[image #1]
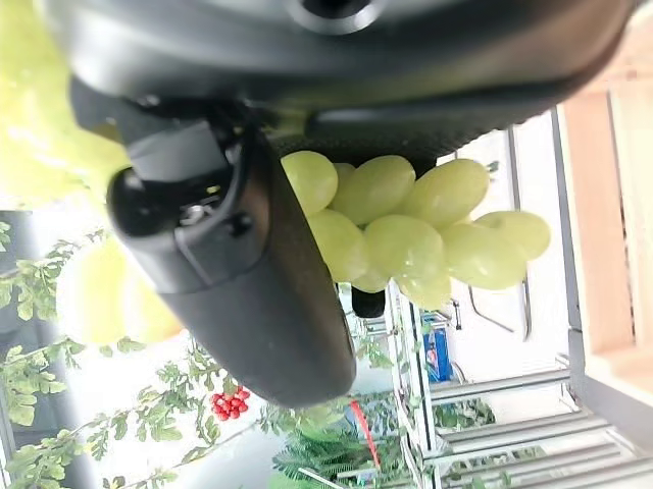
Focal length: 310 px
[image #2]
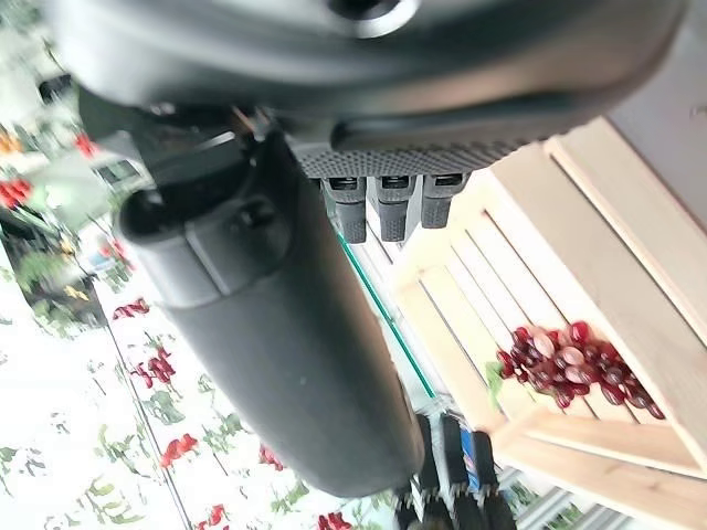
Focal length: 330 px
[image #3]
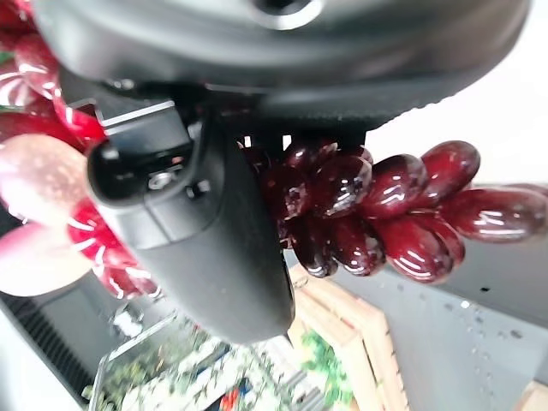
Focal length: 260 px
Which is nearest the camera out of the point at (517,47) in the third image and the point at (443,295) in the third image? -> point at (443,295) in the third image
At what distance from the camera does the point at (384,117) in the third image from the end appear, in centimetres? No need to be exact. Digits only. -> 6
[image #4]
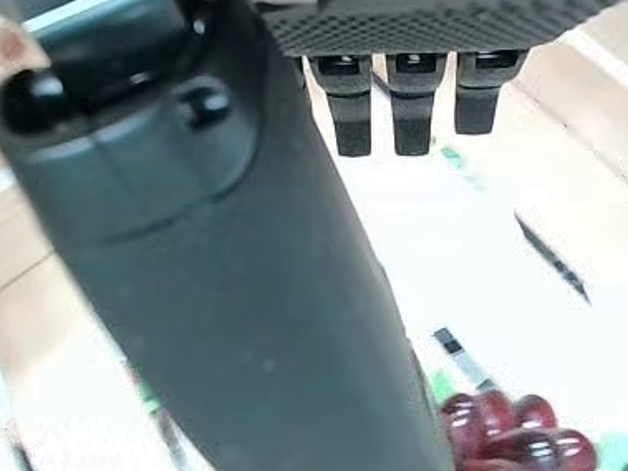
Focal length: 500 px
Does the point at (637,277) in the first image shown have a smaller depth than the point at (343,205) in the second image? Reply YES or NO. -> NO
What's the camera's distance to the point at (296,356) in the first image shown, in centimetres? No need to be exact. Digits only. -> 7
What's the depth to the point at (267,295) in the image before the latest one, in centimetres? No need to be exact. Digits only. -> 8
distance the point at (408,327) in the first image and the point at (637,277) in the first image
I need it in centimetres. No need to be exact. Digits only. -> 46
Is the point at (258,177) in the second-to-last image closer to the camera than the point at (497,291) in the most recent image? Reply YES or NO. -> YES
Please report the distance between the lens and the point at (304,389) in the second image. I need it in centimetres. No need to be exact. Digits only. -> 7
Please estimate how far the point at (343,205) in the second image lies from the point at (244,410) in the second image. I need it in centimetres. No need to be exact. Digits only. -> 12
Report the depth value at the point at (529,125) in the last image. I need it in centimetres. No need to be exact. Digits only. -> 23
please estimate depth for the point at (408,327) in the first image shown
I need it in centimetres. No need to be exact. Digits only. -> 78
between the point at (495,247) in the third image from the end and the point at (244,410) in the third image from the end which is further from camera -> point at (495,247) in the third image from the end
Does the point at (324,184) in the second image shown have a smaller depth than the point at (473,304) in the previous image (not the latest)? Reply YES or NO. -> YES
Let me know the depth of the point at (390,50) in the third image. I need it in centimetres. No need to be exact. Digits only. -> 5
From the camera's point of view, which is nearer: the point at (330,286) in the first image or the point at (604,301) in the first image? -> point at (330,286) in the first image
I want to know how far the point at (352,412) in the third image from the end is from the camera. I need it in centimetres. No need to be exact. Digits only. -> 8
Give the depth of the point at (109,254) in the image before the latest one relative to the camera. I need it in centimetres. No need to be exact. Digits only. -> 9
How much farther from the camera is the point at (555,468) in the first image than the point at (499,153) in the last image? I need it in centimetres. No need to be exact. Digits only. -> 65
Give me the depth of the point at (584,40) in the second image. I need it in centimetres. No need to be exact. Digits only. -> 4
